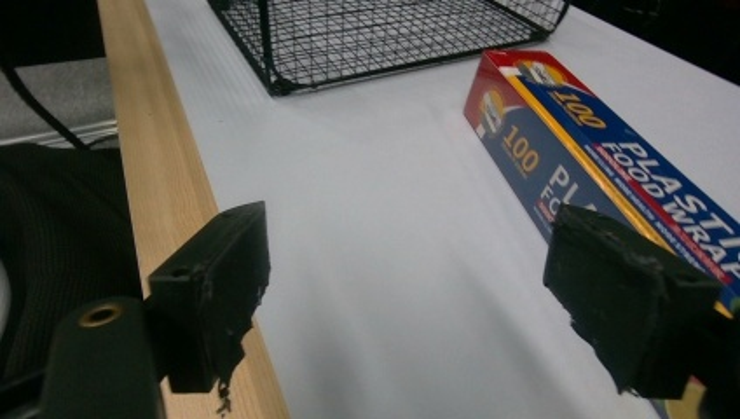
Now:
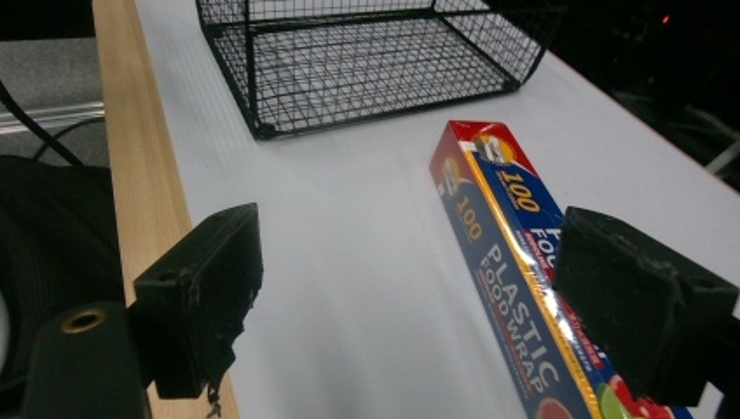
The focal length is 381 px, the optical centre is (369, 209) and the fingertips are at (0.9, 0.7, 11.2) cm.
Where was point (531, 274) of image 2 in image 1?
[612, 187]
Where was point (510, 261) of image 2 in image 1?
[582, 178]
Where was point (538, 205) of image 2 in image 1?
[603, 121]
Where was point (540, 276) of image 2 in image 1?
[624, 188]
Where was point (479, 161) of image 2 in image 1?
[526, 84]
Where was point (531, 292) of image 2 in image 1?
[616, 205]
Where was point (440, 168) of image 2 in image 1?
[478, 107]
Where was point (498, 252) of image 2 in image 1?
[564, 174]
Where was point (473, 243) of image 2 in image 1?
[528, 176]
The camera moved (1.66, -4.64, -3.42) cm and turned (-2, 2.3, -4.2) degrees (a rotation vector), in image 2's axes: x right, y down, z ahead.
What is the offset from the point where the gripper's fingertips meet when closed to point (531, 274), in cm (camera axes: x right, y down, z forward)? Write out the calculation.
Match in image 1: (612, 187)
Lens distortion: small
With the camera's turn undone = (612, 187) rotated by (2, -2.3, 4.2) degrees = (593, 191)
Parallax in y = 191 - 274 = -83 px
Pixels from centre = 191 - 209 = -18 px
Depth = (focal length × move down - pixels from centre × move ahead) / parallax = (381 × (-4.64) - (-18) × (-3.42)) / (-83) = (-1767.84 - 61.56) / (-83) = -1829.4 / (-83) = 22.0 cm
Right of the camera = (x - centre x) × depth / focal length = (531 - 369) × 22.0 / 381 = 9.4 cm
Down from the camera = (y - centre y) × depth / focal length = (274 - 209) × 22.0 / 381 = 3.8 cm
From the fingertips = (right, down, depth) - fingertips = (9.4, 3.8, 22.0) - (0.9, 0.7, 11.2) = (8.5, 3.1, 10.8) cm
Between the fingers? no
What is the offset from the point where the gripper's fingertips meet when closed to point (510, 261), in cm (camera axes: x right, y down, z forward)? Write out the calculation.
Match in image 1: (582, 178)
Lens distortion: small
With the camera's turn undone = (582, 178) rotated by (2, -2.3, 4.2) degrees = (565, 180)
Parallax in y = 180 - 261 = -81 px
Pixels from centre = 180 - 209 = -29 px
Depth = (focal length × move down - pixels from centre × move ahead) / parallax = (381 × (-4.64) - (-29) × (-3.42)) / (-81) = (-1767.84 - 99.18) / (-81) = -1867.02 / (-81) = 23.0 cm
Right of the camera = (x - centre x) × depth / focal length = (510 - 369) × 23.0 / 381 = 8.5 cm
Down from the camera = (y - centre y) × depth / focal length = (261 - 209) × 23.0 / 381 = 3.1 cm
From the fingertips = (right, down, depth) - fingertips = (8.5, 3.1, 23.0) - (0.9, 0.7, 11.2) = (7.6, 2.4, 11.8) cm
Between the fingers? no
